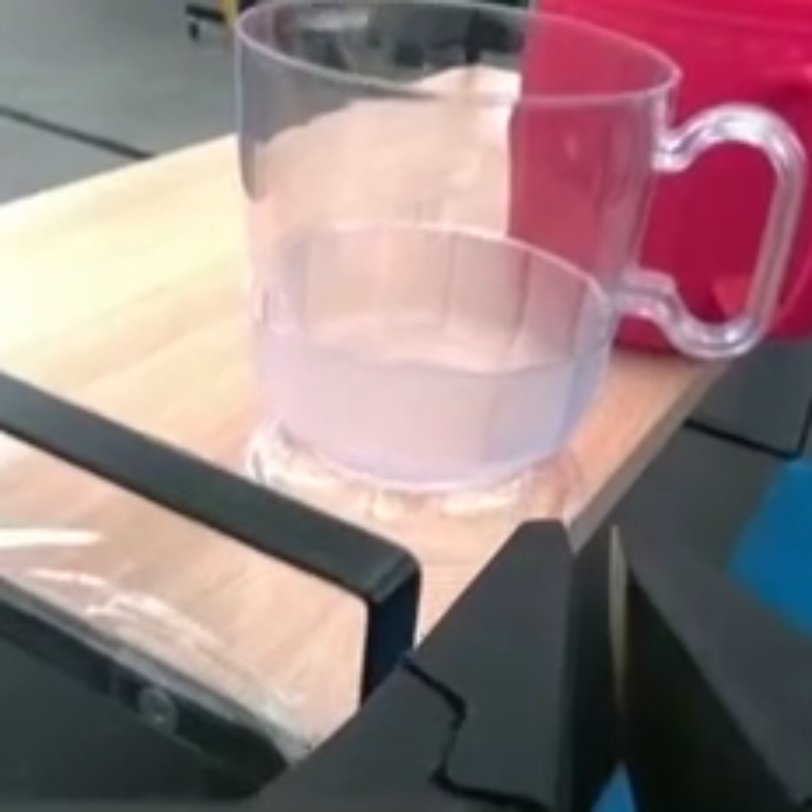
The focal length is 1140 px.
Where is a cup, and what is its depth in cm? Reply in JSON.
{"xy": [467, 148], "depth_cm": 16.3}
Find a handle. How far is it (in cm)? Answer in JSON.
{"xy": [733, 124], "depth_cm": 18.7}
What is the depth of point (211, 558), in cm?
19.3
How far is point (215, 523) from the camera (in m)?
0.149
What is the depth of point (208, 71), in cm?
406.3
